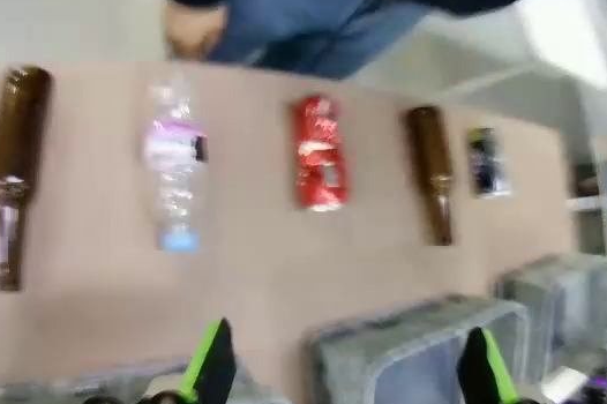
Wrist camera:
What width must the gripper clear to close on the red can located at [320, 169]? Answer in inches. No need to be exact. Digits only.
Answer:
2
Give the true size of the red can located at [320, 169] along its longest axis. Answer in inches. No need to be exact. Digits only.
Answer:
5
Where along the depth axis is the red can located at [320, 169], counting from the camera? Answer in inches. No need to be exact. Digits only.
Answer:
17
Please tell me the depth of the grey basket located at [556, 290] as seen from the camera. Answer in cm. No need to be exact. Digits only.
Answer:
56
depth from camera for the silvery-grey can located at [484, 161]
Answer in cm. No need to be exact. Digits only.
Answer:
62
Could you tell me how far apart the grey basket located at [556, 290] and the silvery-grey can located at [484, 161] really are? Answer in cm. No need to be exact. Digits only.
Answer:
23
